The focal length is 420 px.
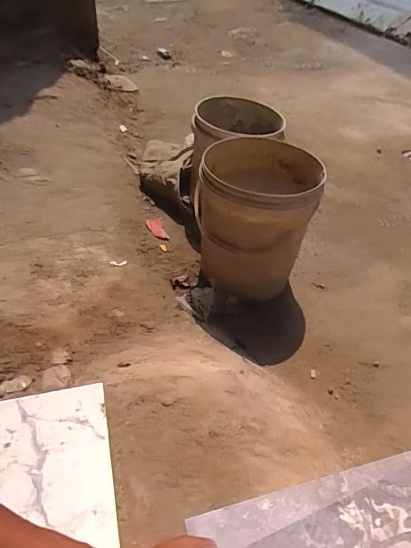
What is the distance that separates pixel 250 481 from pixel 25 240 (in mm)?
857

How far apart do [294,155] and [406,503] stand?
0.907 metres

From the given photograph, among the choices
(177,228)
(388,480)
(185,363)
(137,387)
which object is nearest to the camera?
(388,480)

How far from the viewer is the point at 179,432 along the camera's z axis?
724 mm

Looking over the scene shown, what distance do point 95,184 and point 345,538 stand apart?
1.300 m

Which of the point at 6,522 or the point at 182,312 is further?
the point at 182,312

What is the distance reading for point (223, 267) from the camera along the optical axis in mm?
1168

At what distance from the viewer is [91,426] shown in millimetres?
660

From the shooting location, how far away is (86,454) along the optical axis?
24.72 inches

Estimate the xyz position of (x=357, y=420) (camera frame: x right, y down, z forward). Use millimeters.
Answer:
(349, 337, 968)

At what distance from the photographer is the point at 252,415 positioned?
2.756 feet

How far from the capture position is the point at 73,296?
3.335 feet

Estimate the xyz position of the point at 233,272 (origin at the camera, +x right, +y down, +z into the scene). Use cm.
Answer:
(7.7, -0.5, 117.3)

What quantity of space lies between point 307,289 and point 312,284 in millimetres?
27

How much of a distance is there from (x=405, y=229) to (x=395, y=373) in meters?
0.714

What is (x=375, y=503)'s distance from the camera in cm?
51.4

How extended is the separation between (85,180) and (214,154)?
0.519 meters

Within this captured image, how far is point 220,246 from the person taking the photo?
1128 mm

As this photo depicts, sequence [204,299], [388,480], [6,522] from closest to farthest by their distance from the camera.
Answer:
[6,522]
[388,480]
[204,299]

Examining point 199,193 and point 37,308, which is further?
point 199,193

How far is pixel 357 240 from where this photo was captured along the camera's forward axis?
145.9 centimetres

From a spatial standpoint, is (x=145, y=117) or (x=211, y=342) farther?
(x=145, y=117)

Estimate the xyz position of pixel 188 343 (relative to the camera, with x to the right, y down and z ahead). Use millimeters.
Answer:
(-42, 167, 1013)
